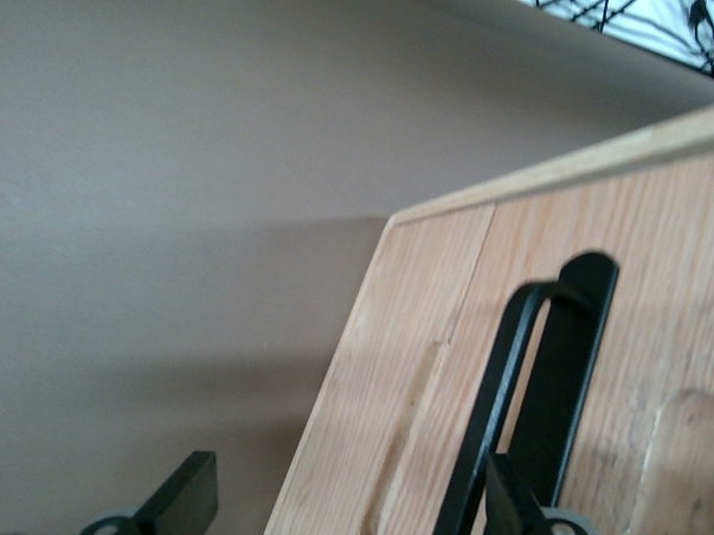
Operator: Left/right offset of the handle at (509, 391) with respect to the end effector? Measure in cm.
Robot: Right: 5.8 cm
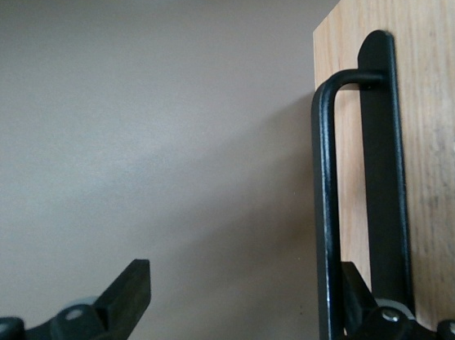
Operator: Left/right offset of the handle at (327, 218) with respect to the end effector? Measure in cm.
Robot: Right: 3.9 cm
